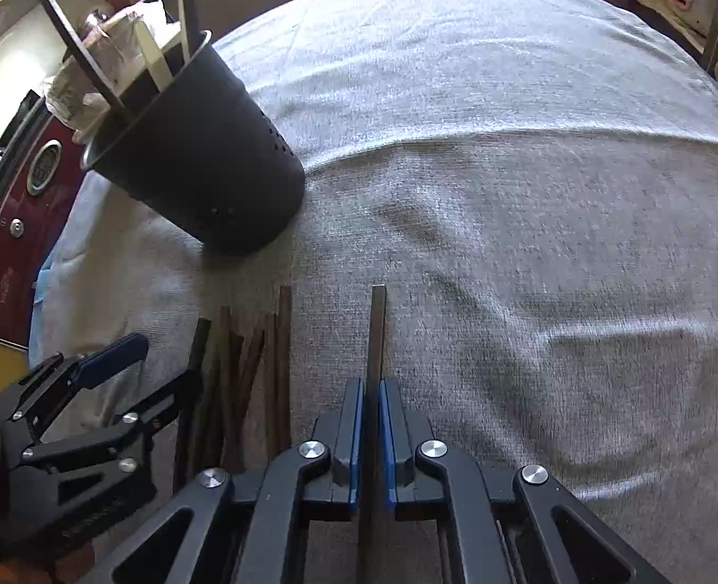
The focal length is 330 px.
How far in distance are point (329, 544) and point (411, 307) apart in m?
0.113

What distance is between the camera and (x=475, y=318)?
125 mm

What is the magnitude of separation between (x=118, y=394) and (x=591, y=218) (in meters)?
0.310

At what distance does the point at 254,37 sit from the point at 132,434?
0.439m

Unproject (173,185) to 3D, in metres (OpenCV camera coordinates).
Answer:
(-0.077, -0.044, 0.113)

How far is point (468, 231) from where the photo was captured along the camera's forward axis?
137 millimetres

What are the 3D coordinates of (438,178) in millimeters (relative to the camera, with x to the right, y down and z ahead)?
(39, -57, 151)

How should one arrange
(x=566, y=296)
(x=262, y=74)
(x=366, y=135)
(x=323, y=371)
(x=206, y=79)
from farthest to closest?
(x=262, y=74)
(x=366, y=135)
(x=323, y=371)
(x=566, y=296)
(x=206, y=79)

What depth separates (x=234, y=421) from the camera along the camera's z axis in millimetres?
144

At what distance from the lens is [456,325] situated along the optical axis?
0.126 meters

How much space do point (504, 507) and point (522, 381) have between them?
0.062m

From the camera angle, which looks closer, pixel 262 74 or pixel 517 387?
pixel 517 387

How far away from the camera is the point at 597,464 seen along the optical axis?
0.089 meters

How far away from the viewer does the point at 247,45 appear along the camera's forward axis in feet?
0.986

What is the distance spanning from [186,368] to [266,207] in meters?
0.102

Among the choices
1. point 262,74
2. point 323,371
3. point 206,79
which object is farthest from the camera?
point 262,74

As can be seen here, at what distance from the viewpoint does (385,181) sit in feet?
0.523

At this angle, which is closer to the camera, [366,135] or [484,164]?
[484,164]

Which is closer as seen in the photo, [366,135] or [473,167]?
[473,167]

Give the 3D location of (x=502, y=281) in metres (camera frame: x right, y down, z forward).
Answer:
(0.059, -0.004, 0.126)

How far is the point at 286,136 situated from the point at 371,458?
19.7 centimetres

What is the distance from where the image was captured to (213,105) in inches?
4.01

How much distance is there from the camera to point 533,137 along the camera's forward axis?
0.141 metres
